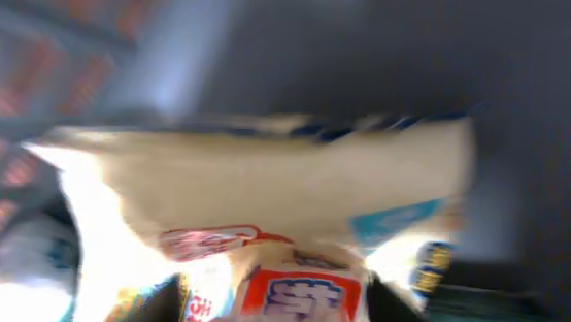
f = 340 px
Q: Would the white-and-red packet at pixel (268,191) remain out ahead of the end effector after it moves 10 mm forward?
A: yes
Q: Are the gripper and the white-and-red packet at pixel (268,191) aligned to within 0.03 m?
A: yes
